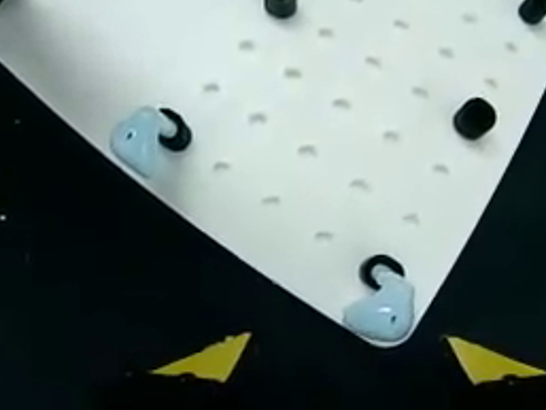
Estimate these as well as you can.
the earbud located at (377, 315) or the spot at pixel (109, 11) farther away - The spot at pixel (109, 11).
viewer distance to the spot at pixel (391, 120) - 145 mm.
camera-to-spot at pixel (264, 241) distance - 142 mm.
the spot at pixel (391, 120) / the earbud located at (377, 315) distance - 70 mm.
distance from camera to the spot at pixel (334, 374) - 141 mm.
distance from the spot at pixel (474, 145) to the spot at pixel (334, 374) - 92 mm.
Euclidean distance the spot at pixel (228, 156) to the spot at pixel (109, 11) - 79 mm.
